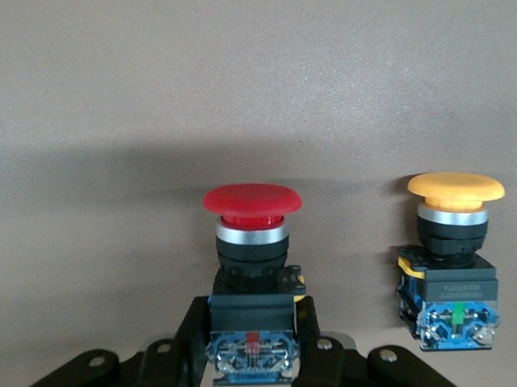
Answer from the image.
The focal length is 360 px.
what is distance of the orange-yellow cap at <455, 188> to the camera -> 0.150 metres
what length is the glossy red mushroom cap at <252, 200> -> 0.036 metres
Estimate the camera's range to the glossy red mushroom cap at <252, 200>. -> 0.134 metres
